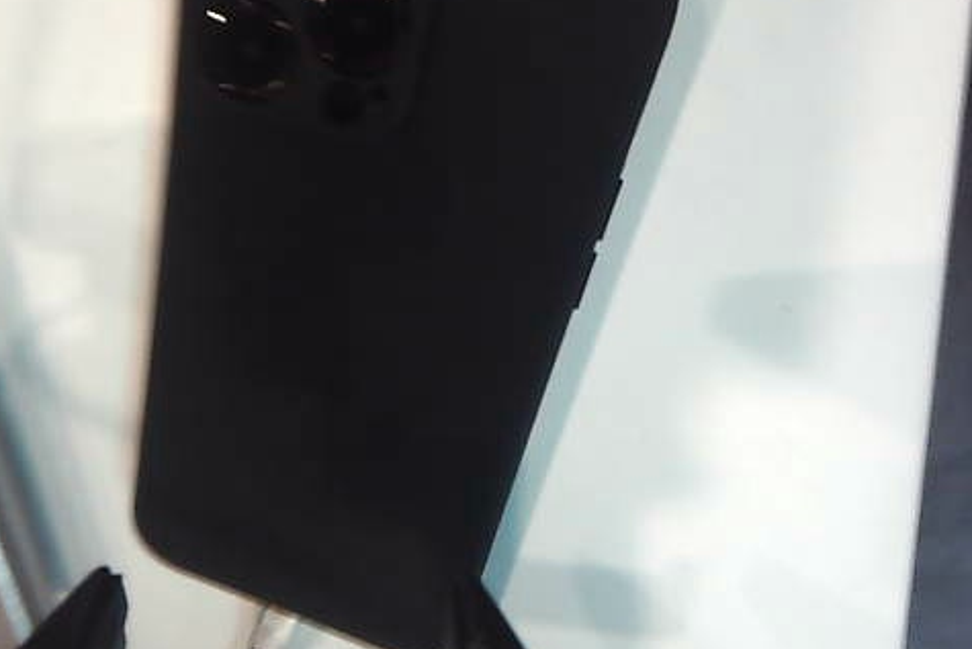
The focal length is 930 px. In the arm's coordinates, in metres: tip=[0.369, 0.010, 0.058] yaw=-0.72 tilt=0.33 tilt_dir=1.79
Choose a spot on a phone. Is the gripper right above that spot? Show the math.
Phone: pixel (398, 250)
Where the gripper would land: (459, 294)
Gap right in the image ~ -0.011 m
Gap up in the image ~ 0.008 m
Image right, in the arm's axes = (cos(yaw), sin(yaw)) = (cos(-0.72), sin(-0.72)) = (0.752, -0.659)
Image up, in the arm's axes = (-sin(yaw), cos(yaw)) = (0.659, 0.752)
Move = gap right * image right + gap up * image up = -0.011 * (0.752, -0.659) + 0.008 * (0.659, 0.752) = (-0.003, 0.013) m
New position = tip + move = (0.369, 0.010) + (-0.003, 0.013) = (0.366, 0.023) m
Distance to move = sqrt((-0.003)**2 + 0.013**2) = 0.013 m
Lined up (within 0.02 m)? 0.013 < 0.02, so yes
